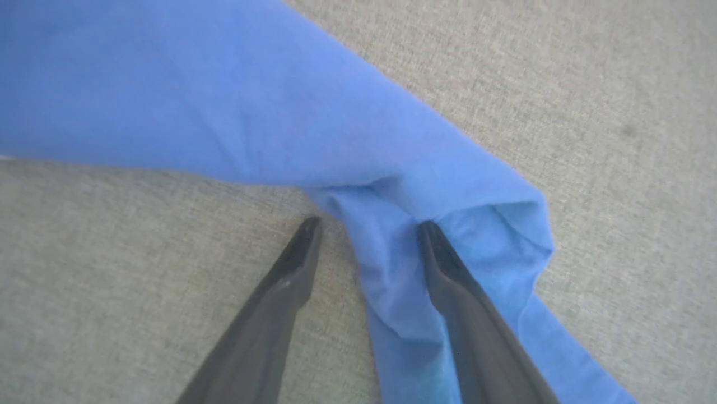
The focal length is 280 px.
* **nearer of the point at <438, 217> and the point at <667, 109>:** the point at <438, 217>
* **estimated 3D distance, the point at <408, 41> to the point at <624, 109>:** 102 millimeters
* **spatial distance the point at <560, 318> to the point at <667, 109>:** 112 millimeters
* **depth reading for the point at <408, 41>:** 102 millimeters
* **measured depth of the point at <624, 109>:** 117 millimeters
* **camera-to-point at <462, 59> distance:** 105 millimeters
